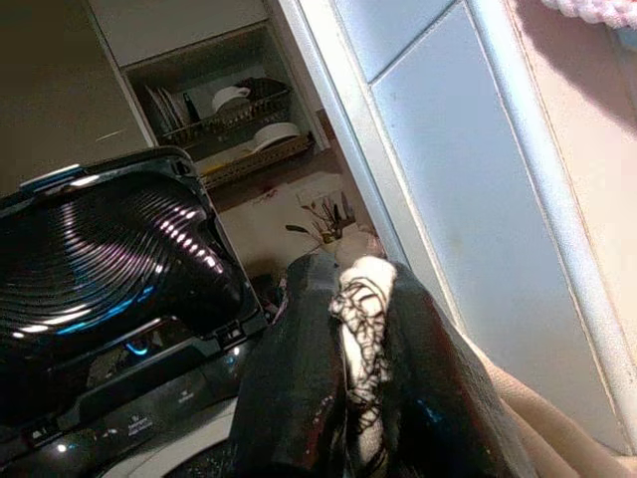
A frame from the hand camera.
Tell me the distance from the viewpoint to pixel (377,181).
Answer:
about 12.9 in
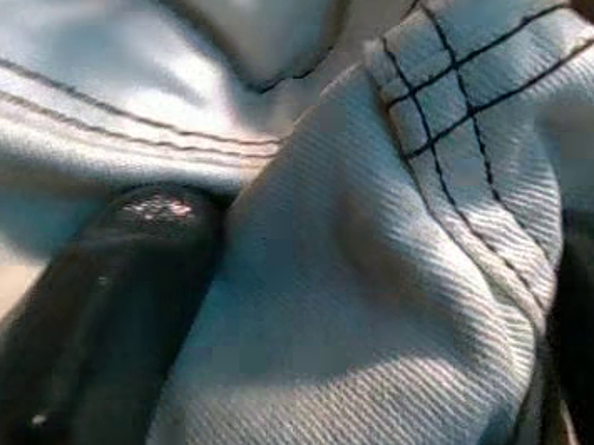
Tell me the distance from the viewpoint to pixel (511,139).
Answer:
about 3.2 in
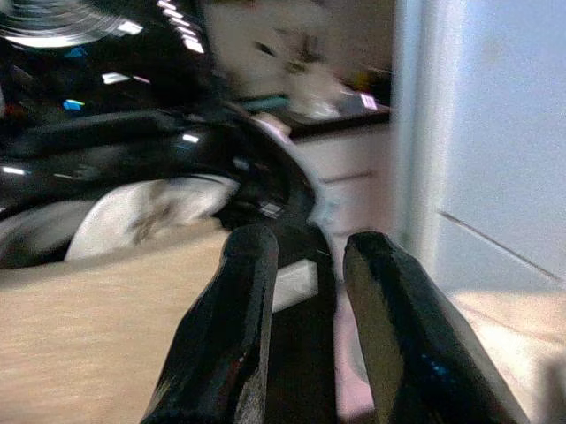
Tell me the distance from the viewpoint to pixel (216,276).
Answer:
about 2.9 in
